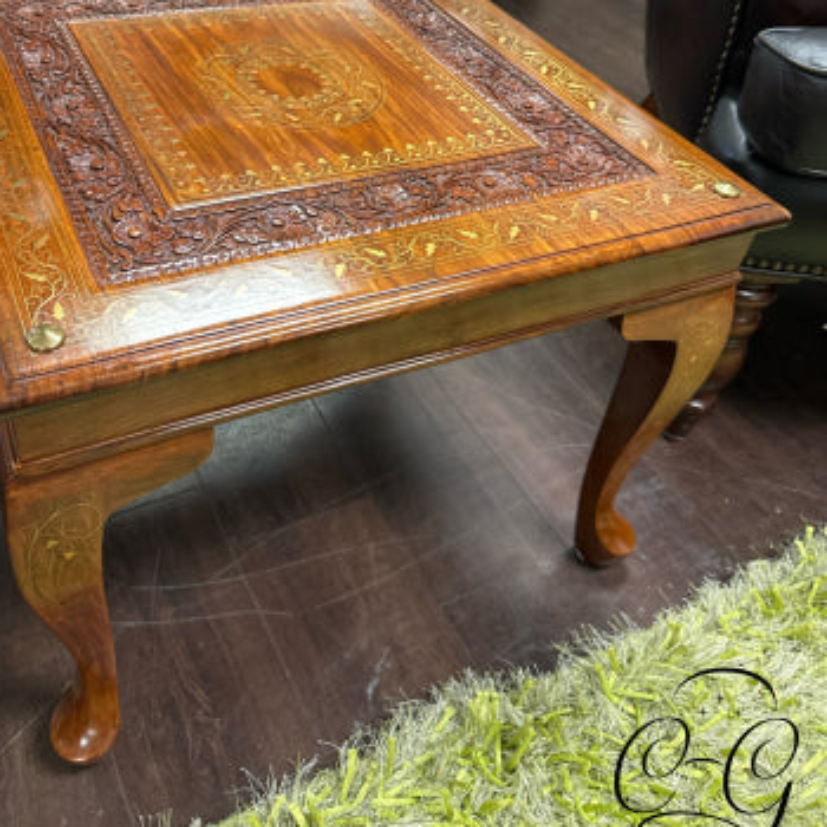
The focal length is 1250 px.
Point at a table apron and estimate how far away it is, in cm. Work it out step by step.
Pixel: (350, 357)
Edges: (10, 443), (747, 244)
Span in the image = sqrt((747 - 10)^2 + (443 - 244)^2) = 763 px
Physical span ≈ 52.4 cm
Distance = focal length * physical span / span in the image = 1250 * 52.4 / 763 = 85.8 cm
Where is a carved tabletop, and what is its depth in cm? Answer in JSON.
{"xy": [282, 228], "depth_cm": 88.7}
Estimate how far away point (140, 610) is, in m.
1.096
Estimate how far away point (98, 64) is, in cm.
103.2
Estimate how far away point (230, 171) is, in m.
0.936
